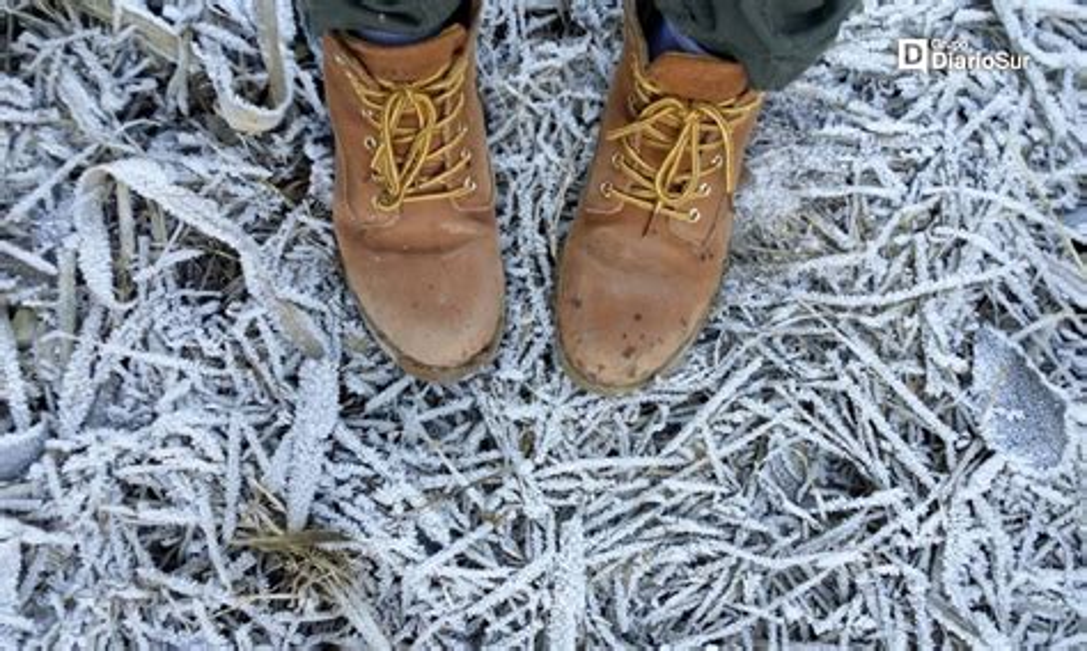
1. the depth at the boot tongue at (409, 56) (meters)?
It's about 1.38 m away.
